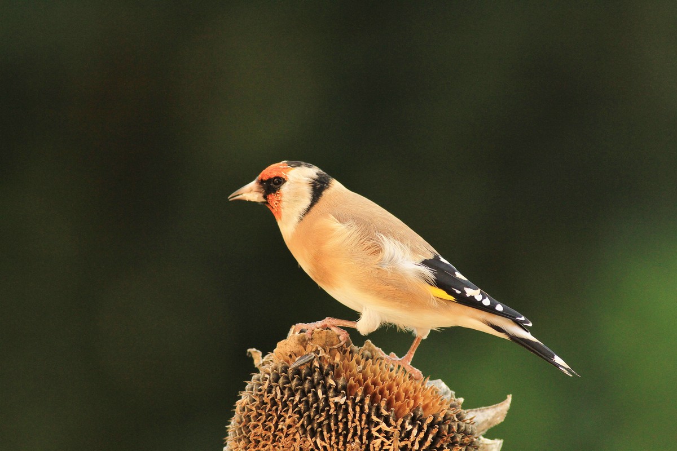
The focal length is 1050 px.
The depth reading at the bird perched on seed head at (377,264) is 33.1 cm.
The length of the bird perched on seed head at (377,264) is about 11.8 cm.
